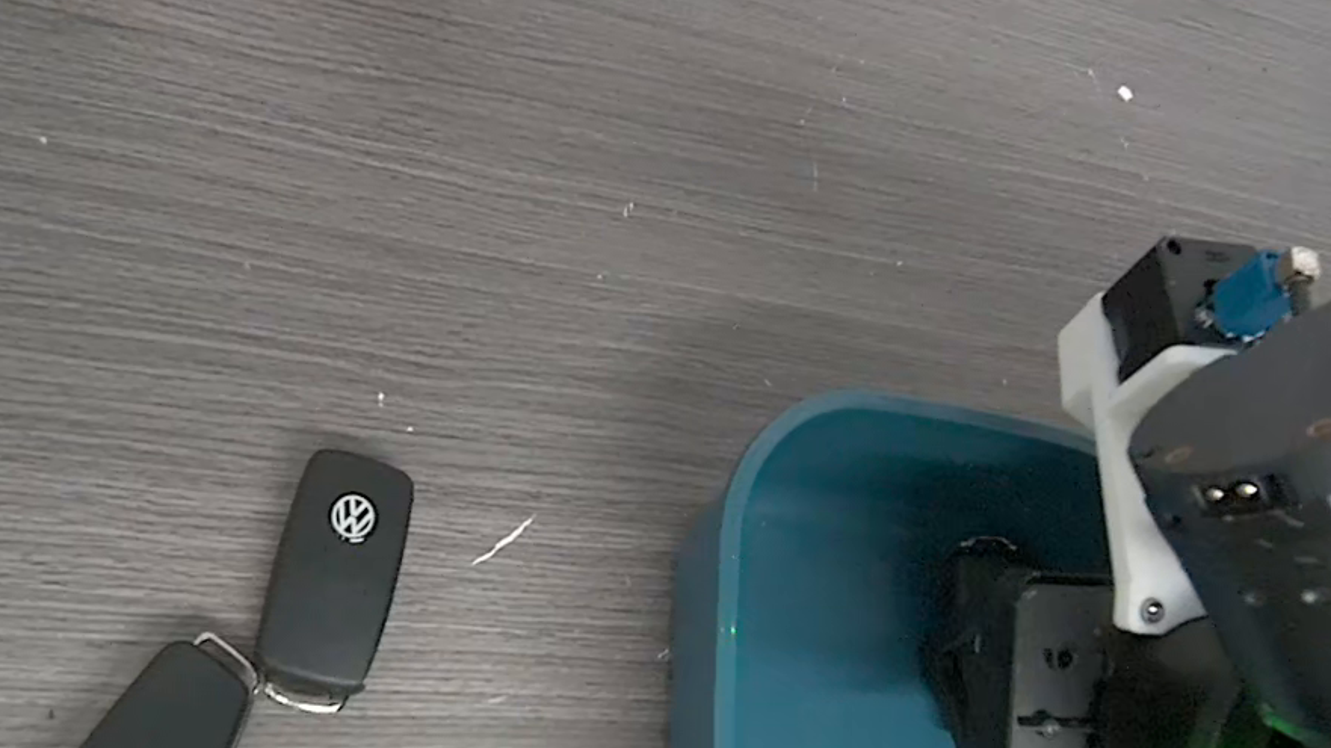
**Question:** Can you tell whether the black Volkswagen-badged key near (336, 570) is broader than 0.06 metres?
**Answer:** Nope.

